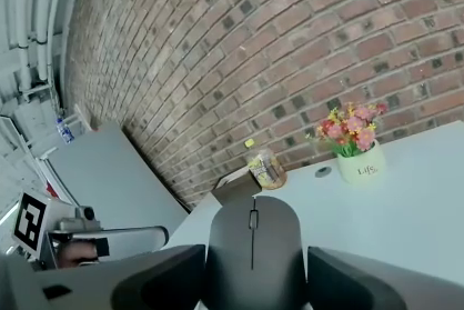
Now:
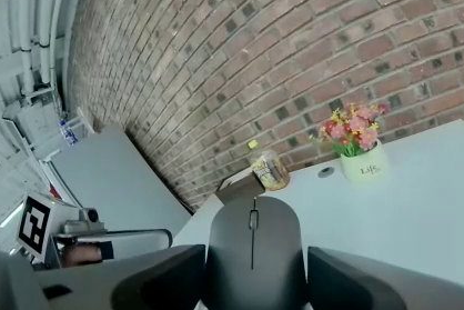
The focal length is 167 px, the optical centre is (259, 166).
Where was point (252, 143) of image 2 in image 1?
[249, 142]
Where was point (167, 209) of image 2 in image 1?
[163, 207]
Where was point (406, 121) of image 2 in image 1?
[405, 122]
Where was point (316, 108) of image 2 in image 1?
[314, 107]
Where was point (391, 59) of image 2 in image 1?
[390, 58]
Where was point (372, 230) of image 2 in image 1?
[368, 231]
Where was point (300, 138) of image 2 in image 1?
[297, 137]
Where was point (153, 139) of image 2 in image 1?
[150, 137]
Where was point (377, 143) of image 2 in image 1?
[375, 144]
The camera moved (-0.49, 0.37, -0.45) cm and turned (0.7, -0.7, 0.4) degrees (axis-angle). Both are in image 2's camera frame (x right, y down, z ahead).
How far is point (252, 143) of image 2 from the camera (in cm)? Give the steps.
Same point in image 1: (249, 142)
Lens distortion: small
Without the rotation = (249, 142) rotated by (-0.7, 0.7, -0.4) degrees = (251, 144)
Shift in x = 251 - 252 = -1 px, too small to triangulate
Depth by eye ≈ 59.5 cm
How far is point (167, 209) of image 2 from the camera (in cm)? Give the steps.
Same point in image 1: (163, 207)
Lens distortion: too large to triangulate
Depth by eye ≈ 103.6 cm
